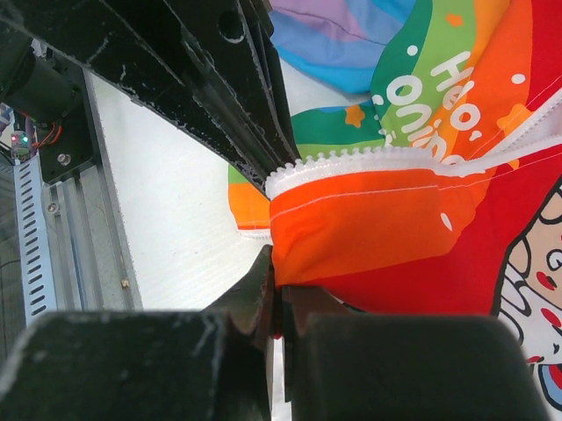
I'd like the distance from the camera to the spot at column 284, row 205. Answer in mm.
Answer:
113mm.
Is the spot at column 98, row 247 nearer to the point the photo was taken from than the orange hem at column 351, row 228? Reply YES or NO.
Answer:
NO.
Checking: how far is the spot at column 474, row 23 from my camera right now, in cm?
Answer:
25.6cm.
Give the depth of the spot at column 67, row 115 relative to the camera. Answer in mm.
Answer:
396mm.
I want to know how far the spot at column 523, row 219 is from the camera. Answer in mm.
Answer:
206mm.
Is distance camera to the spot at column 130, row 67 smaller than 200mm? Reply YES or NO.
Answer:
YES.
